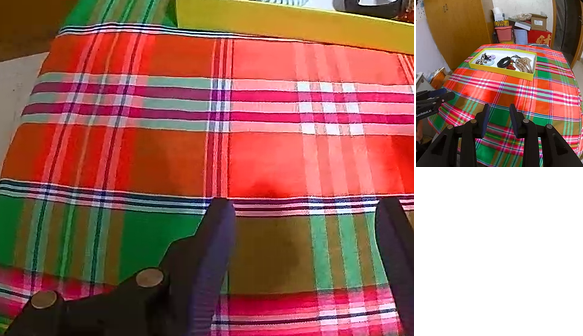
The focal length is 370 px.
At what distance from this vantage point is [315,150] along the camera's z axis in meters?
0.21

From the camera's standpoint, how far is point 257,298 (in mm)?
177

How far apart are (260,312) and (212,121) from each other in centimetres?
11.6

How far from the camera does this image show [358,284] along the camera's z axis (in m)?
0.17

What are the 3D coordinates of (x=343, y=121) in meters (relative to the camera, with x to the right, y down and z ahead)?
(0.086, -0.029, 0.222)

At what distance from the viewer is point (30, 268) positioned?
0.19 metres

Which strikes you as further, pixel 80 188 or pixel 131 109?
pixel 131 109

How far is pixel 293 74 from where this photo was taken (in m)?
0.24

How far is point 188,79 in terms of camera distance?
0.801 ft

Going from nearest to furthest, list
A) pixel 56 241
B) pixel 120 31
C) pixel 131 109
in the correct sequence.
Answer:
pixel 56 241, pixel 131 109, pixel 120 31

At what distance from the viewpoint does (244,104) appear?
23.3cm

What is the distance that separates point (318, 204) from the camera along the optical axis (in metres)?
0.20

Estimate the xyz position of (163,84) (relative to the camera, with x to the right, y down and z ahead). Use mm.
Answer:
(-30, -54, 243)

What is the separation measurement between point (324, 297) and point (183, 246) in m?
0.11

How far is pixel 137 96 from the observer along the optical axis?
0.788 ft

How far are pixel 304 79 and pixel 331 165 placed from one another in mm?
67

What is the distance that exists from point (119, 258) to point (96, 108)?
0.10 metres

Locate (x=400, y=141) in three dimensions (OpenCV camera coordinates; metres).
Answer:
(0.121, -0.015, 0.212)

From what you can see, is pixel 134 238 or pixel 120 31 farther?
pixel 120 31

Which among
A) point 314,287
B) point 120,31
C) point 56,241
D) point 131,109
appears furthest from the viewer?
point 120,31

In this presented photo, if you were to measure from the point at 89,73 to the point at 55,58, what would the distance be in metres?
0.04

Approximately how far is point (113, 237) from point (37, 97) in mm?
119
